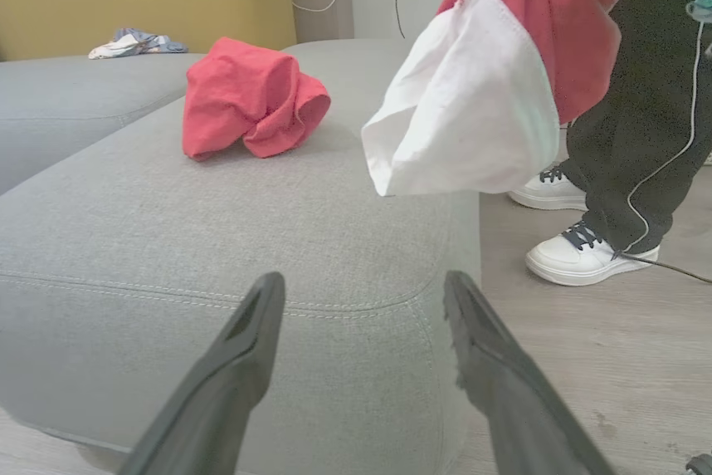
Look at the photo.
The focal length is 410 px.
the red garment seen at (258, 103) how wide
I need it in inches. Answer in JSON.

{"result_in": 5.4}

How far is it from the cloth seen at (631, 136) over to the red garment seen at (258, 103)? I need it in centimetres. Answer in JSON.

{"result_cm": 61.4}

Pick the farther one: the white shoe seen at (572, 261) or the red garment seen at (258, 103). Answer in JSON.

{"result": "white shoe"}

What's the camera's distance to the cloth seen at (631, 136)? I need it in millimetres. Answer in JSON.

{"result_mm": 677}

